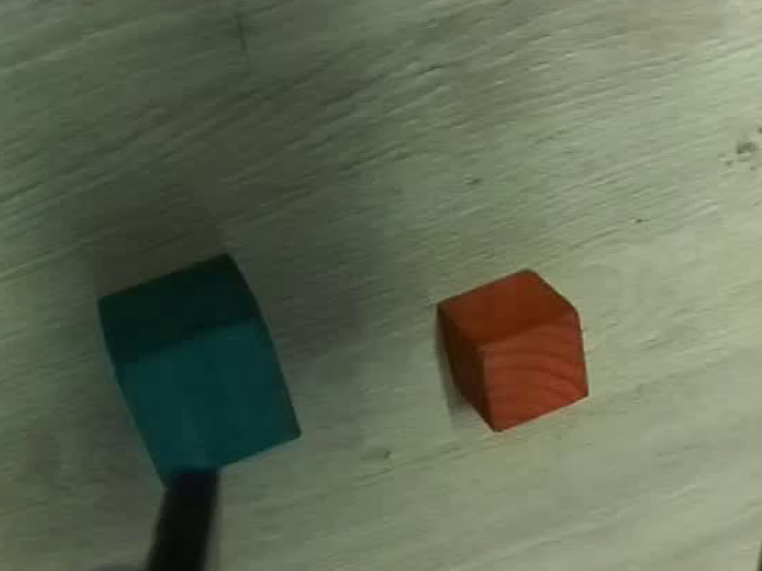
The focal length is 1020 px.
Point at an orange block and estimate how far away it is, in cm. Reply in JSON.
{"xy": [525, 355], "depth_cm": 36.3}
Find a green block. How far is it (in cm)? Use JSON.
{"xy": [212, 382], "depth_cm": 31.7}
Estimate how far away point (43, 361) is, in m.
0.35
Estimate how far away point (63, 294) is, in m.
0.34
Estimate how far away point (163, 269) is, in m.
0.35
